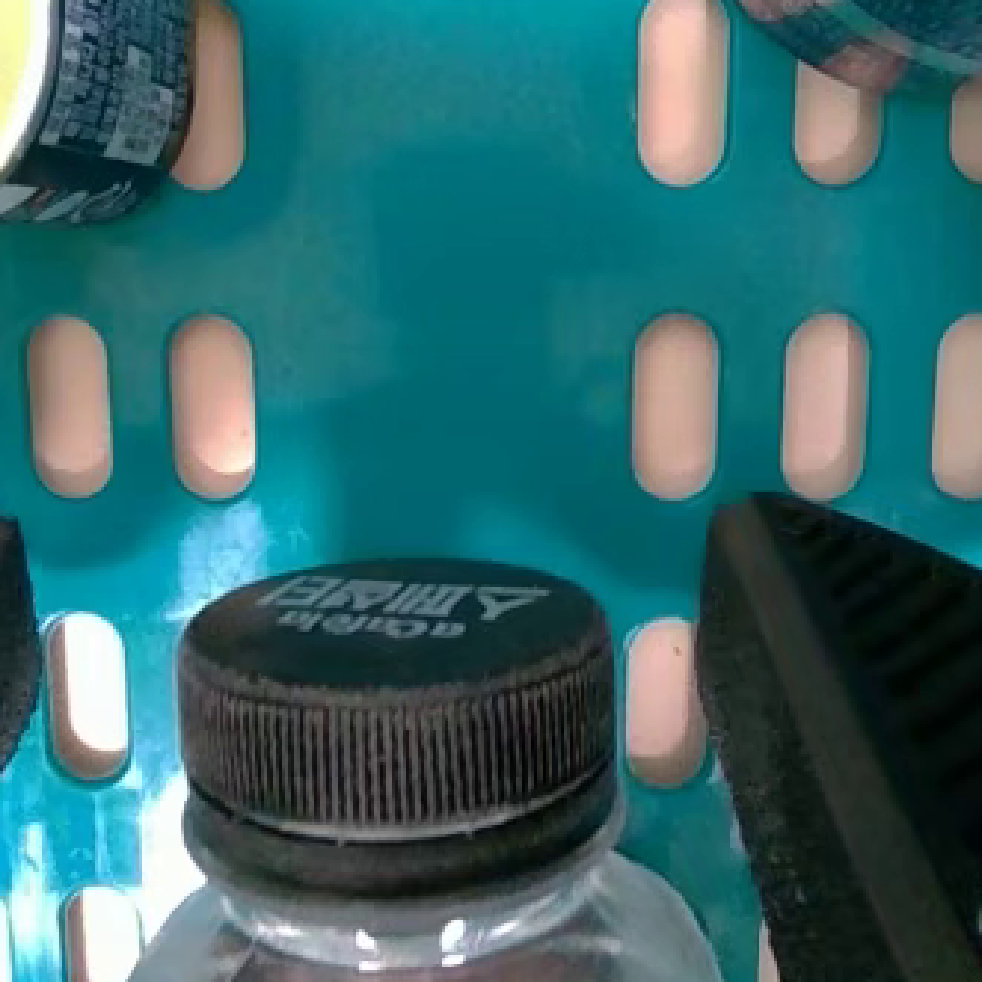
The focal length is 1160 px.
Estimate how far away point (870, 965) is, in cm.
7.2
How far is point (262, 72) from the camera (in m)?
0.14
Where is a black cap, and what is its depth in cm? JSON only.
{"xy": [396, 719], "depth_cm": 8.9}
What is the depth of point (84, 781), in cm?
15.1
